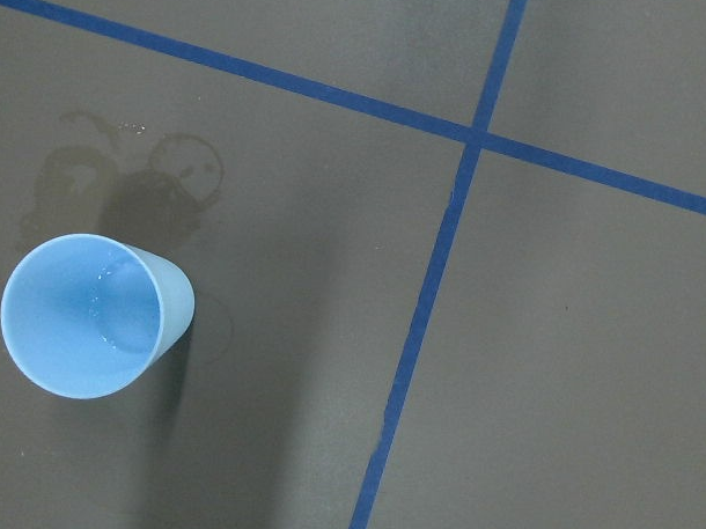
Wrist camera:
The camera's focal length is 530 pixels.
Point [448, 31] sits 0.323 m from the camera.
The distance from the camera to point [236, 108] is 0.325 m.
The z-distance from the camera to point [59, 410] is 0.329 m.
The distance between the lens and point [670, 230] is 0.325 m.
The camera depth at point [685, 325] is 0.326 m.
The distance of point [70, 117] from point [685, 325] is about 0.398 m.
The estimated depth of point [70, 117] from the camera is 0.325 m.
